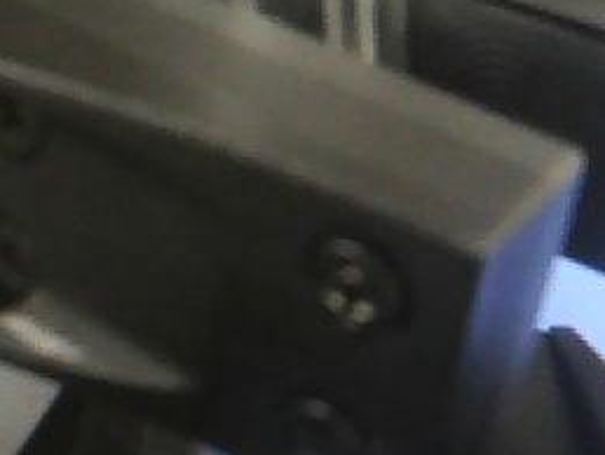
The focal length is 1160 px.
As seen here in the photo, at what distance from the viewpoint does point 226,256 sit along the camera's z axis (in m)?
0.07

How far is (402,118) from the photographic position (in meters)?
0.07

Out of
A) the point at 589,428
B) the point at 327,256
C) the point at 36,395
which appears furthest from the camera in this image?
the point at 36,395

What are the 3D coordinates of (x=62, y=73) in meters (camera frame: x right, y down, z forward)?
(-0.015, -0.010, 0.072)

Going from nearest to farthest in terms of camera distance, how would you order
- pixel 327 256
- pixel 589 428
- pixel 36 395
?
pixel 327 256, pixel 589 428, pixel 36 395

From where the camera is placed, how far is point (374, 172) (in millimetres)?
67

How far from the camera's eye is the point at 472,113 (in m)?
0.07

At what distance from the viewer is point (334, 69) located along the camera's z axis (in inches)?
2.94

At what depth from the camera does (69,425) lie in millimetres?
94

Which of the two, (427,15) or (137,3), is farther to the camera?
(427,15)

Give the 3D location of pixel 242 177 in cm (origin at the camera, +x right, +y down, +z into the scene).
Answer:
(-0.4, -0.3, 6.9)

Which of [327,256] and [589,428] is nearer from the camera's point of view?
[327,256]

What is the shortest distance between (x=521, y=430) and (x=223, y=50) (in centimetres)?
4.0

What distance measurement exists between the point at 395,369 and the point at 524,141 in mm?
16

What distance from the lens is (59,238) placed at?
0.256ft

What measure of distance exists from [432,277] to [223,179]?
1.4 cm

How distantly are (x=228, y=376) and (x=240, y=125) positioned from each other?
18mm

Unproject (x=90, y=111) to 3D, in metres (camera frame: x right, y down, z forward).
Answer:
(-0.013, -0.007, 0.071)

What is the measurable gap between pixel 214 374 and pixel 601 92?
0.05 meters

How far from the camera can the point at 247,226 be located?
0.07 meters

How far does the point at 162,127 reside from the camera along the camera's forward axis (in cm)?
7.1
